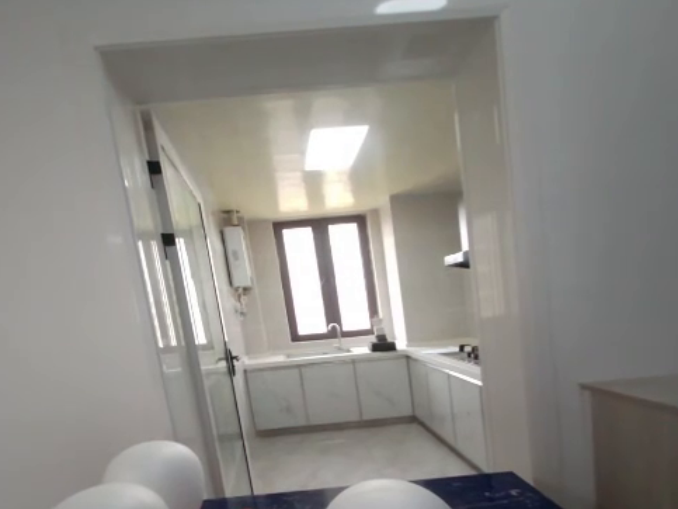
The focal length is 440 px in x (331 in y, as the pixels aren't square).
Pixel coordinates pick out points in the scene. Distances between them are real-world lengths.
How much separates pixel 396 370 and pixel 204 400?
9.599ft

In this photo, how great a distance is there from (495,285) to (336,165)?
6.049ft

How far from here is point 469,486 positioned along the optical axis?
885 millimetres

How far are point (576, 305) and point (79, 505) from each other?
1073 mm

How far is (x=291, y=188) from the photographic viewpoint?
4.06 m

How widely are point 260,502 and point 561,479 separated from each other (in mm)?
759

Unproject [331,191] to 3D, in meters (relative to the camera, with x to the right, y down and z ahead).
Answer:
(-0.075, -0.702, 4.253)

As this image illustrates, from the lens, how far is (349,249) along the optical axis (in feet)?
14.36

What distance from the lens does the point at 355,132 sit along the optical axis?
2.47 m

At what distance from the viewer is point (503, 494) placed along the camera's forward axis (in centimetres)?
83.2

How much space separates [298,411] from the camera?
367.4cm

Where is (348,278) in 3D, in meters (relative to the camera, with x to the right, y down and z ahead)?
(0.095, 0.304, 4.347)

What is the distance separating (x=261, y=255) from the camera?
14.313 ft

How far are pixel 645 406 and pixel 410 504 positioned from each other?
741 millimetres

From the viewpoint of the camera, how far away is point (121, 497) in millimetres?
449

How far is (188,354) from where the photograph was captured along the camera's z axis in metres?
1.21

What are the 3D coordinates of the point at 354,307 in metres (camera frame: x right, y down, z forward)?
(0.155, 0.666, 4.274)
